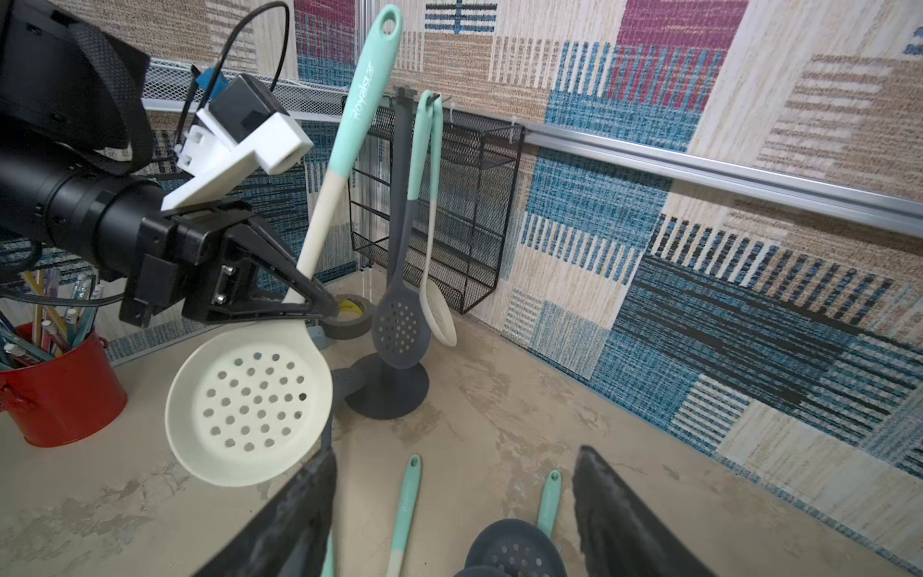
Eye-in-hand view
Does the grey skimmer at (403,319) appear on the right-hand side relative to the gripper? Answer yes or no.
no
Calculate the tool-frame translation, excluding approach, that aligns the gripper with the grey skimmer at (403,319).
79 mm to the left, 160 mm down
